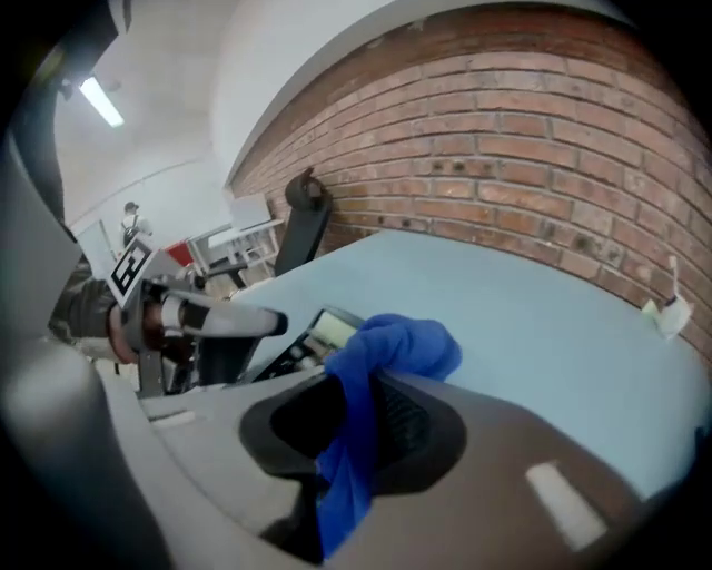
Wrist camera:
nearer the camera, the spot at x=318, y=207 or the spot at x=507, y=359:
The spot at x=507, y=359.
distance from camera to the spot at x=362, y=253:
43.9 centimetres.
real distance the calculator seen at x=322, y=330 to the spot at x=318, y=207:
55.0 centimetres.
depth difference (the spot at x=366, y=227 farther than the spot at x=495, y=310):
47.0 centimetres.
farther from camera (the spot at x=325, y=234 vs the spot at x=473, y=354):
The spot at x=325, y=234.
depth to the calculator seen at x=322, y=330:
17.8 centimetres.
